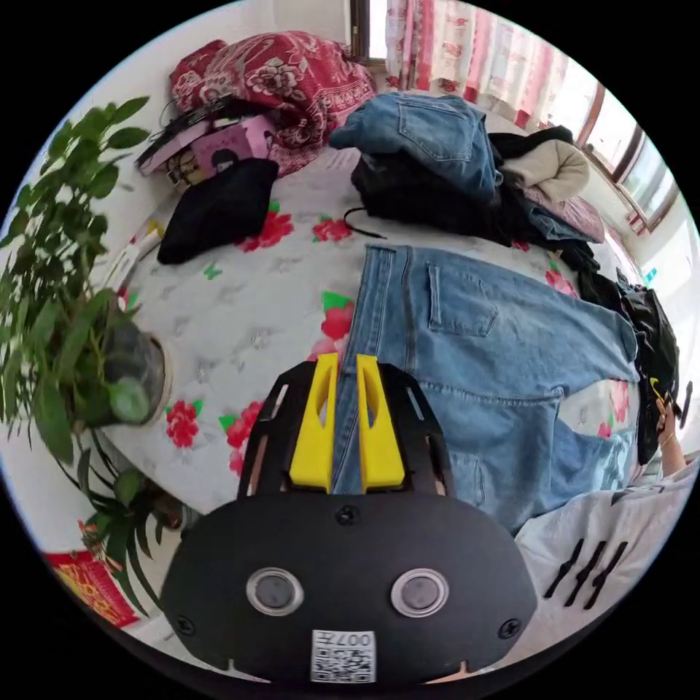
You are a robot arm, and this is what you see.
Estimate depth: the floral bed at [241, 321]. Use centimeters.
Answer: The camera is 31.6 cm from the floral bed at [241, 321].
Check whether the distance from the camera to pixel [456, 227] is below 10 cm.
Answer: nope
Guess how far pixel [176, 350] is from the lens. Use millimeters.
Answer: It's roughly 304 mm from the lens.
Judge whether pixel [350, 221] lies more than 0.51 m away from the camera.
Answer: nope
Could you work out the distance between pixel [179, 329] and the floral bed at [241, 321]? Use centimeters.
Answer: It's about 15.3 cm.
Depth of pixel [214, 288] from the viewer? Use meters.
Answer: It's 0.338 m away.
